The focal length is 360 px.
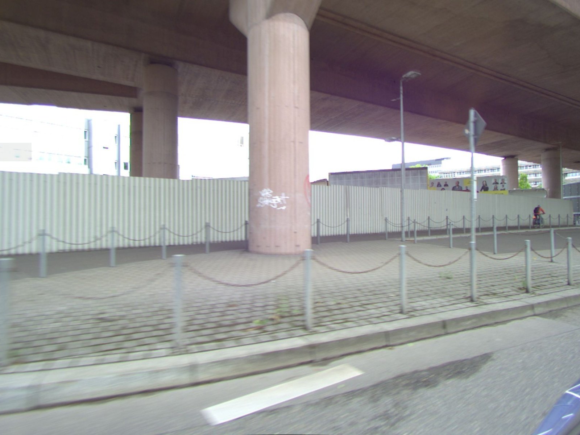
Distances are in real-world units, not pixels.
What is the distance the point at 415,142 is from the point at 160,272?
3821 centimetres

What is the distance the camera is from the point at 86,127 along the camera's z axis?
5639 cm

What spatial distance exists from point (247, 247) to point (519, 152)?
1857 inches

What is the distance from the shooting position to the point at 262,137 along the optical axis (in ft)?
35.2

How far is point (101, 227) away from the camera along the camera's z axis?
41.3 ft

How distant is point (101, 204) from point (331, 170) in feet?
61.2

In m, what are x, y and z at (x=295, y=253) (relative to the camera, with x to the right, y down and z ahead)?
(0.16, 1.02, 10.47)

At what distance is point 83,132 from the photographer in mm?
55380

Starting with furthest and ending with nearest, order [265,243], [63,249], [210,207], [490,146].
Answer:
1. [490,146]
2. [210,207]
3. [63,249]
4. [265,243]

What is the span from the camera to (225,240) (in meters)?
15.2

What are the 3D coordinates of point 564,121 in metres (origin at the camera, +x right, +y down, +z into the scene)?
(31.48, -10.54, 41.23)

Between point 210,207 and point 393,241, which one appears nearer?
point 393,241

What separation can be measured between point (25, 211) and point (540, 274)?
14.3m

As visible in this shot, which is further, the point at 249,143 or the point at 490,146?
the point at 490,146

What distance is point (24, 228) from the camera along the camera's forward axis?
37.3 feet

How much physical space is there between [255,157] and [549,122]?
4276 cm

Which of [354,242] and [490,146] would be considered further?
[490,146]

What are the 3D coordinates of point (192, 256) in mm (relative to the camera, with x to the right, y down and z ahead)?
(-2681, 1027, 9919)

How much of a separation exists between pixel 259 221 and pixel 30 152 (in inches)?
2118

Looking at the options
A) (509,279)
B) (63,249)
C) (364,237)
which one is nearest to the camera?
(509,279)

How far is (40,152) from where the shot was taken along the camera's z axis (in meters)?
51.2

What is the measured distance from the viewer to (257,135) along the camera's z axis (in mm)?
10822

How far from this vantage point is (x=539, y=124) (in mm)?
39299
